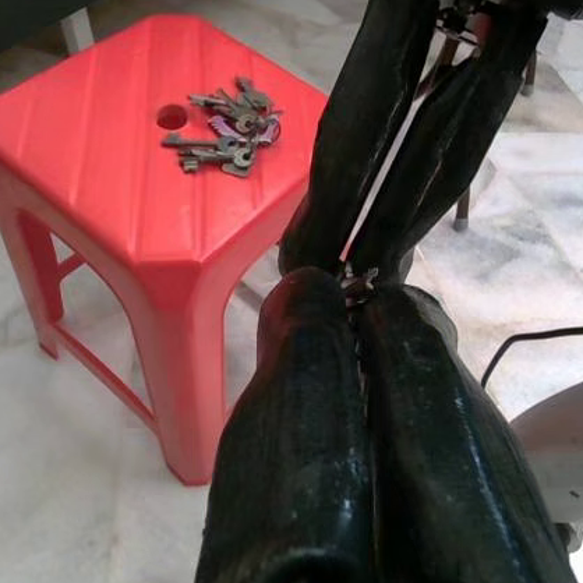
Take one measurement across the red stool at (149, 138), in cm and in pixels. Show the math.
Physical span ~ 44.1 cm
Opposite edges: (77, 358), (190, 15)
Span in the image = sqrt((190 - 77)**2 + (358 - 15)**2) = 361 px
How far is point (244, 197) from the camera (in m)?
0.463
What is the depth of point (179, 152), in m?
0.480
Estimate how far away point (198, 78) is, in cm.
53.7
